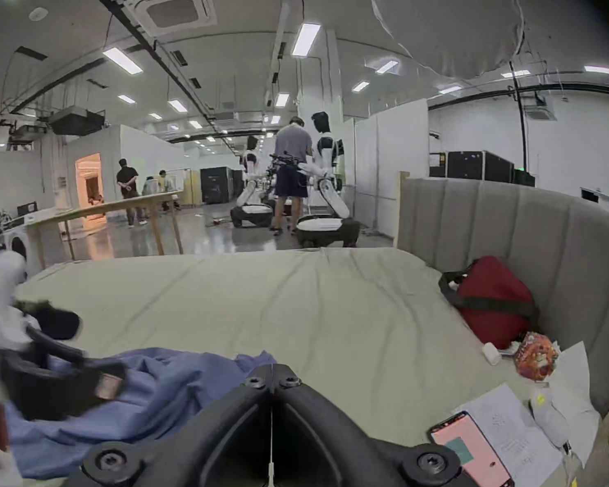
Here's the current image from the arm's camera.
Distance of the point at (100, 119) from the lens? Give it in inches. 175.5 in
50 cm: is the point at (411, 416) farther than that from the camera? no
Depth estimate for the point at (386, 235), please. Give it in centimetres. 318.0 cm
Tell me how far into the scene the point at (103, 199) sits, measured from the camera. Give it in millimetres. 5208 mm
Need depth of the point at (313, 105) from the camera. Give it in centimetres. 530.9 cm
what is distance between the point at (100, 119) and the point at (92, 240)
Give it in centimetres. 409.7 cm
